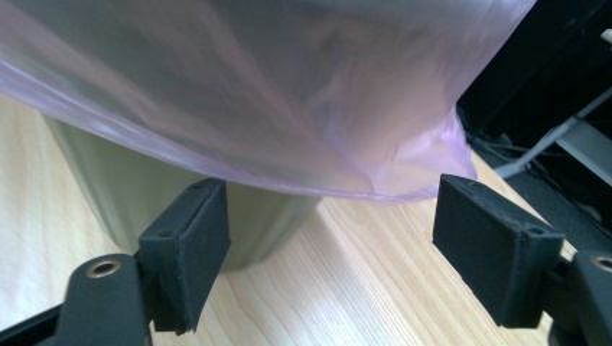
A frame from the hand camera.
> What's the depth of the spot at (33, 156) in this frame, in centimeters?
approx. 21.9 cm
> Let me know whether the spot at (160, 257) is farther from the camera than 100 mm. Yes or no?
no
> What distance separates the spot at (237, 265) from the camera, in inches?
approx. 8.3 in
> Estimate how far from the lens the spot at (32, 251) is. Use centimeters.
approx. 18.2 cm
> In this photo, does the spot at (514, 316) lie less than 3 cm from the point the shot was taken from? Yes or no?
no
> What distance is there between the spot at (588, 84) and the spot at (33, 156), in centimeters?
approx. 197.1 cm
